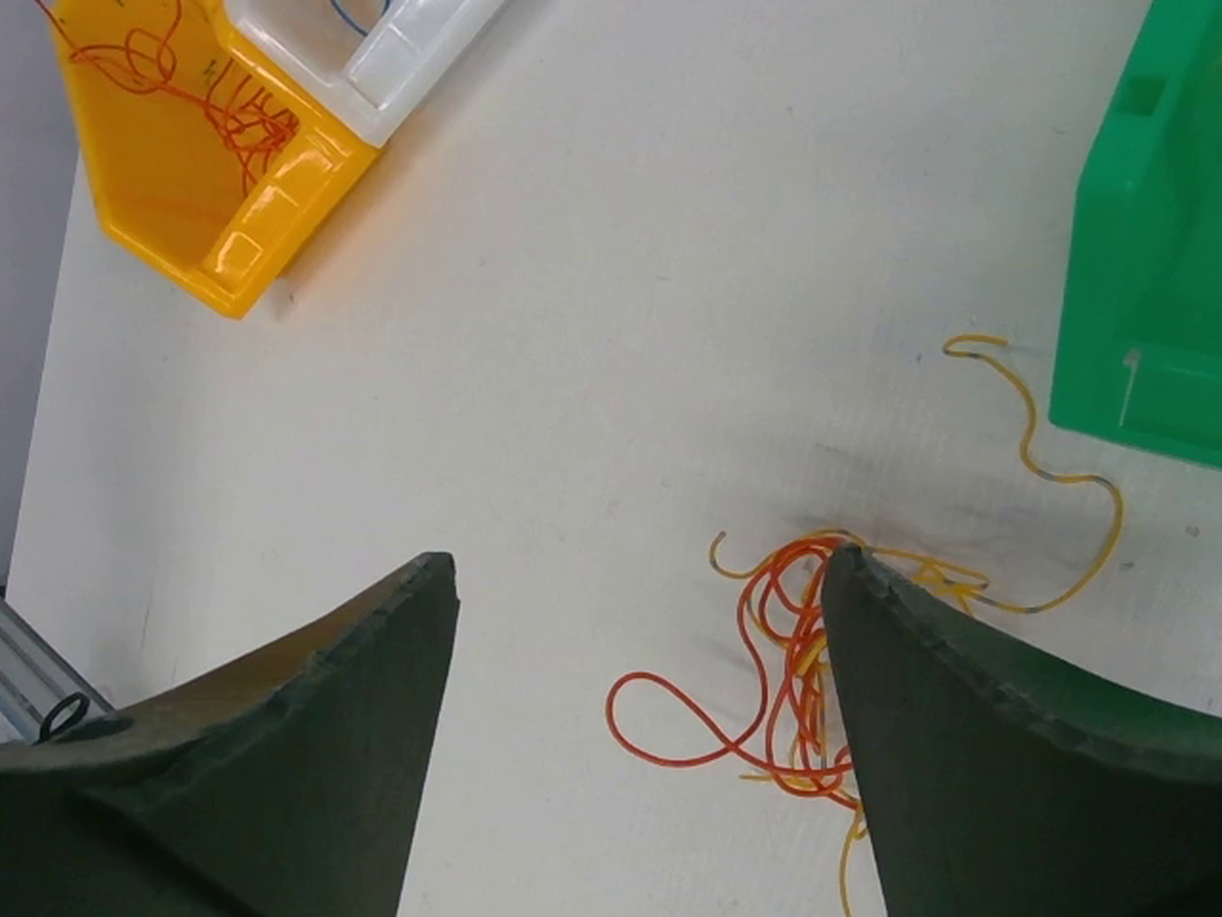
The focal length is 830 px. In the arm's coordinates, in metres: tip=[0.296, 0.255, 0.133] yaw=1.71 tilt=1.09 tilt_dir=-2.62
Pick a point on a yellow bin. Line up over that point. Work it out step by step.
Yellow bin: pixel (214, 214)
Going straight down, the gripper lands at: (870, 553)
Gap right in the image ~ -0.319 m
Gap up in the image ~ 0.166 m
Image right, in the arm's axes = (cos(yaw), sin(yaw)) = (cos(1.71), sin(1.71)) = (-0.139, 0.990)
Image up, in the arm's axes = (-sin(yaw), cos(yaw)) = (-0.990, -0.139)
Move = gap right * image right + gap up * image up = -0.319 * (-0.139, 0.990) + 0.166 * (-0.990, -0.139) = (-0.120, -0.339) m
Goal = tip + move = (0.296, 0.255) + (-0.120, -0.339) = (0.176, -0.084) m
Distance to move = sqrt((-0.120)**2 + (-0.339)**2) = 0.360 m
Lined up already (within 0.02 m)? 0.360 >= 0.02, so no
